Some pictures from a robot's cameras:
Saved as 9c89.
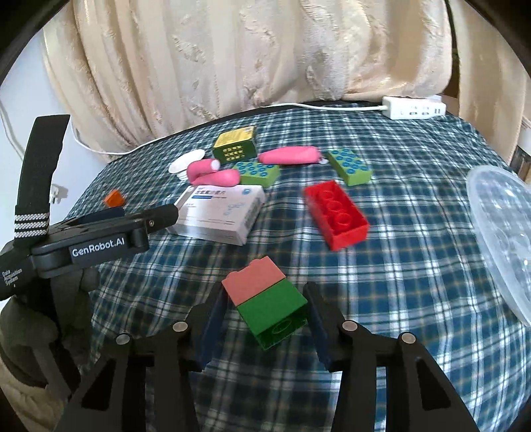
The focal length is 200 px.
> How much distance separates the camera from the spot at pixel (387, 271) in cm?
13.7
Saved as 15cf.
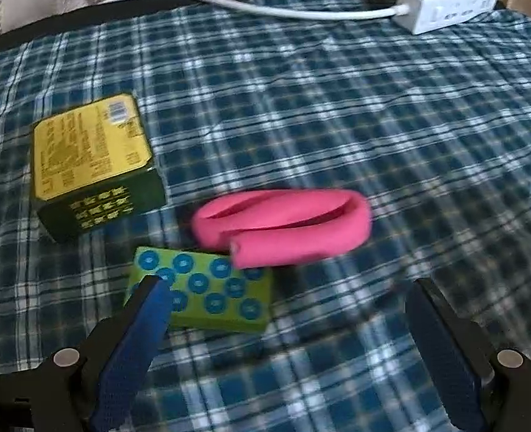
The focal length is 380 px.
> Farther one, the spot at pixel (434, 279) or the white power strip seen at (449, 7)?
white power strip seen at (449, 7)
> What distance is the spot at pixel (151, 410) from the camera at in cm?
13.5
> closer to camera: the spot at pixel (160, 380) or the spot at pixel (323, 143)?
spot at pixel (160, 380)
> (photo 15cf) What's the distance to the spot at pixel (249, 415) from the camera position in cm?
13.7
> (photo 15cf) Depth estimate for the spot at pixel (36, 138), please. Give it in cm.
17.3
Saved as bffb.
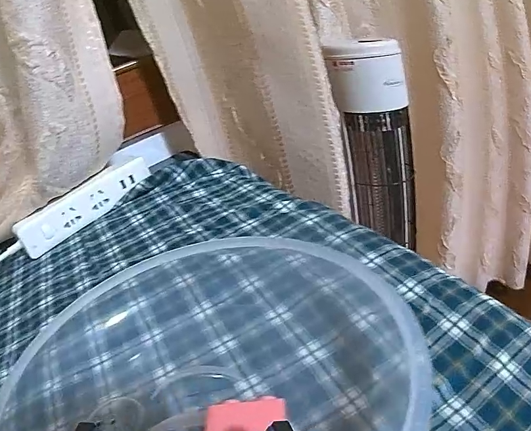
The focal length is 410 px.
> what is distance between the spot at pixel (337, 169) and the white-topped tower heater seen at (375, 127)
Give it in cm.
9.7
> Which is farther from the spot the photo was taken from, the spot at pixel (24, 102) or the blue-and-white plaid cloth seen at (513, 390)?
spot at pixel (24, 102)
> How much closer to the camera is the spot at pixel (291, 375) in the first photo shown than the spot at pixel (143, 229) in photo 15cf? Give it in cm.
7.6
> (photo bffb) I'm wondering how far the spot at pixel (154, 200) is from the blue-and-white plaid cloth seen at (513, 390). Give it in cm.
41.7
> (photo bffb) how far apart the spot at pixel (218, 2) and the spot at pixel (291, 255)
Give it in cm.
40.5
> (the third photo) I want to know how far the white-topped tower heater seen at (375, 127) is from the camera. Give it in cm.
58.4
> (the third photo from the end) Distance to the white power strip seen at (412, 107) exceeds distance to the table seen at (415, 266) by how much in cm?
14.9
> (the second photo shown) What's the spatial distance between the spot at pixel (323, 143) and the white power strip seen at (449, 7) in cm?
25.0
